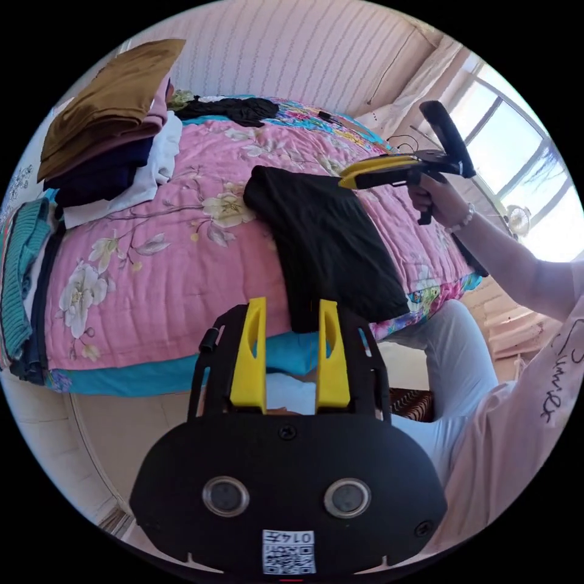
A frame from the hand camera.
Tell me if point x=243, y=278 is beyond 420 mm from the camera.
No
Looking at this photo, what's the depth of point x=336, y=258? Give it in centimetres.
32.4 cm
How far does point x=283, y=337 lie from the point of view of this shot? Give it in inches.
10.8 in
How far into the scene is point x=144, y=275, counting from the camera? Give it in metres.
0.211 m
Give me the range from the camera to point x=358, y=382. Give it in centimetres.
6.7 cm
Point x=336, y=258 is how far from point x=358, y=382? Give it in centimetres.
28.8 cm
